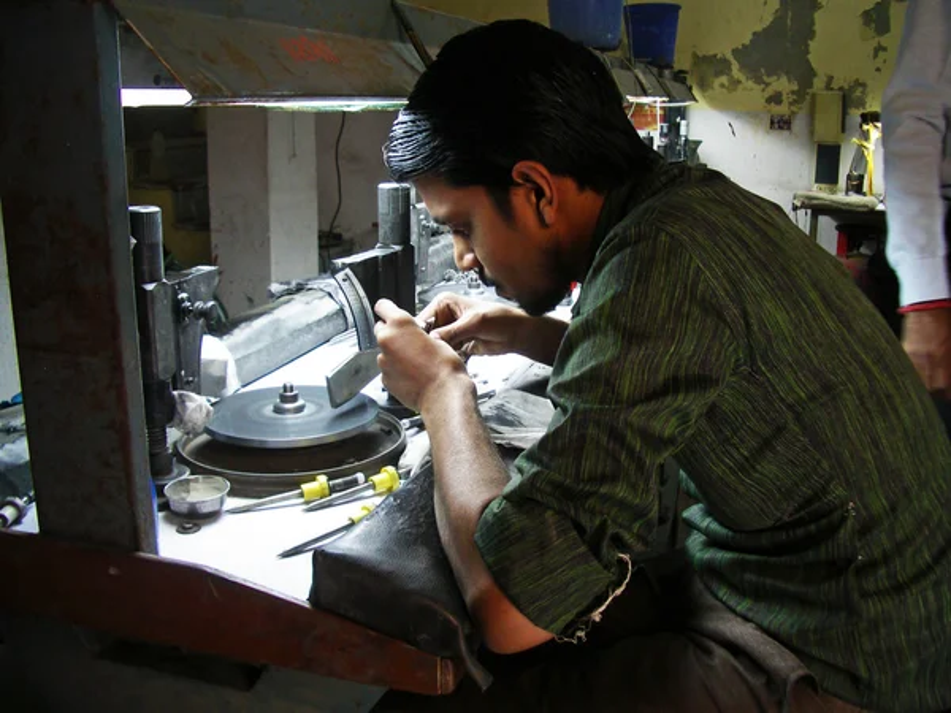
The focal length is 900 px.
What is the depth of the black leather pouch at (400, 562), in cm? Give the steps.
Edges: (423, 466), (487, 688)
Real size across the line of sight ≈ 29.3 cm
Apparent size = √((487 − 423)² + (688 − 466)²) = 231 px
Distance = focal length × real size / apparent size = 900 × 29.3 / 231 = 114.2 cm
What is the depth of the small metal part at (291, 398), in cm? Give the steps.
Edges: (273, 405), (306, 405)
Real size across the line of sight ≈ 6.6 cm
Apparent size = 306 − 273 = 33 px
Distance = focal length × real size / apparent size = 900 × 6.6 / 33 = 180.0 cm
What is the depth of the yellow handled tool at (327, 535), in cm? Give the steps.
Edges: (283, 559), (377, 505)
Real size across the line of sight ≈ 17.0 cm
Apparent size = √((377 − 283)² + (559 − 505)²) = 108 px
Distance = focal length × real size / apparent size = 900 × 17.0 / 108 = 141.7 cm
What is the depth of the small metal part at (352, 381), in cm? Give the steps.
Edges: (328, 395), (379, 352)
Real size across the line of sight ≈ 13.6 cm
Apparent size = √((379 − 328)² + (395 − 352)²) = 67 px
Distance = focal length × real size / apparent size = 900 × 13.6 / 67 = 182.7 cm
